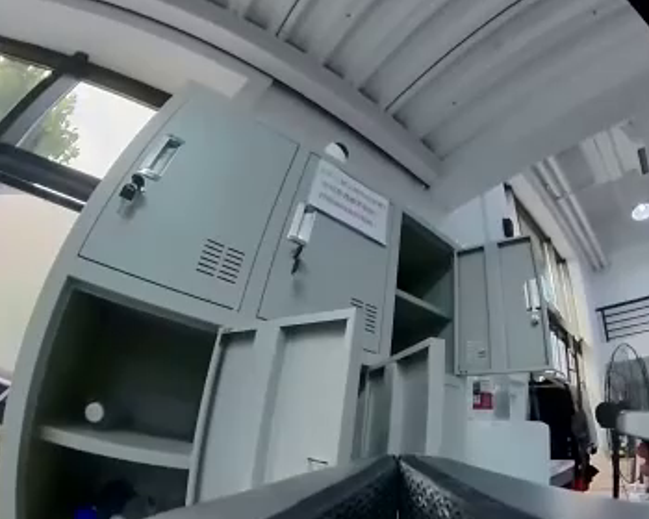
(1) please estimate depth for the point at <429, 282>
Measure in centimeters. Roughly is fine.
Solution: It's 97 centimeters away.
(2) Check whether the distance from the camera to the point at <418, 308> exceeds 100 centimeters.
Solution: No
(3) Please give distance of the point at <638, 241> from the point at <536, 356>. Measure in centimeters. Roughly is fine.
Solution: About 692 centimeters, straight-line.
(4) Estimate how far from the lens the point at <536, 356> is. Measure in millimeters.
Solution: Looks like 530 millimeters.
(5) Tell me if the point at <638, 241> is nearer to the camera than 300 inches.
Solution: Yes
